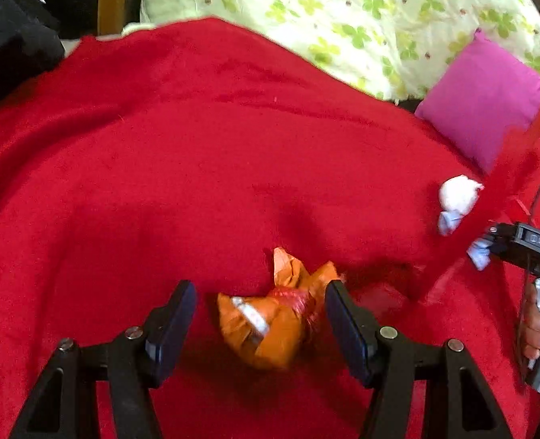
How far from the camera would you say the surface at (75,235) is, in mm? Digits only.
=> 131
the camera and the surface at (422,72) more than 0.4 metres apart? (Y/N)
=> Y
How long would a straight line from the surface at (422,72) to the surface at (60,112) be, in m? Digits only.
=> 0.925
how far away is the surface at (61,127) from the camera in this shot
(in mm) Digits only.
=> 184
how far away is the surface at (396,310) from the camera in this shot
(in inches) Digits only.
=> 4.5
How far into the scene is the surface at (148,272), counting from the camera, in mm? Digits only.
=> 132
